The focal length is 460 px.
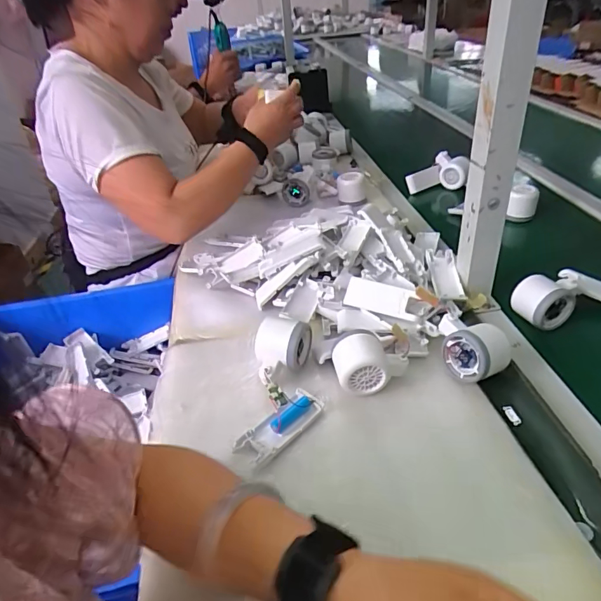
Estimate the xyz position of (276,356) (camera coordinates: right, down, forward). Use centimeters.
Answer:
(-2.8, 6.4, 52.7)

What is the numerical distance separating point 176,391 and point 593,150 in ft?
4.249

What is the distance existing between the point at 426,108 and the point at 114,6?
1.161 m

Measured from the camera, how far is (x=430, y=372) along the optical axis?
53.3 cm

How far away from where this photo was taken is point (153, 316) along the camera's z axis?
862 mm

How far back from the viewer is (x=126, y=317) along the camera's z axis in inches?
34.11

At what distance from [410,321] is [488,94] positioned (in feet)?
0.899

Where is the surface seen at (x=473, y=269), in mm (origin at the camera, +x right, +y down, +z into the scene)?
(235, -42, 621)

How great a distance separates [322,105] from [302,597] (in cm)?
151.3

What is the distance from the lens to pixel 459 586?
0.754ft

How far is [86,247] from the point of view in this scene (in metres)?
0.887

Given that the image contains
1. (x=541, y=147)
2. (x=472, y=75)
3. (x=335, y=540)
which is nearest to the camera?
(x=335, y=540)

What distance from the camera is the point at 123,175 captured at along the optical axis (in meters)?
0.824

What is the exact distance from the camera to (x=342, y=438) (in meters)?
0.474

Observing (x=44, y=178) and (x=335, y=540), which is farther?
(x=44, y=178)

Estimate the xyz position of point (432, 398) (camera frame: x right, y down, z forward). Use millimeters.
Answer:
(146, 108, 501)

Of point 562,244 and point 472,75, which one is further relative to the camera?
point 472,75

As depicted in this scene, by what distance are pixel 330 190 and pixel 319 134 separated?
1.068ft

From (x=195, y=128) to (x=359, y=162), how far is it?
1.314 feet

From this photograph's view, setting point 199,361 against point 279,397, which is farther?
point 199,361

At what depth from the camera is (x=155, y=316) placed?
0.862 m

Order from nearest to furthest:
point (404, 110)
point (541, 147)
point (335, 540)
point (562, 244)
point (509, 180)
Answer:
1. point (335, 540)
2. point (509, 180)
3. point (562, 244)
4. point (541, 147)
5. point (404, 110)

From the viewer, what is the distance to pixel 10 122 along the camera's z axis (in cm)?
78.6
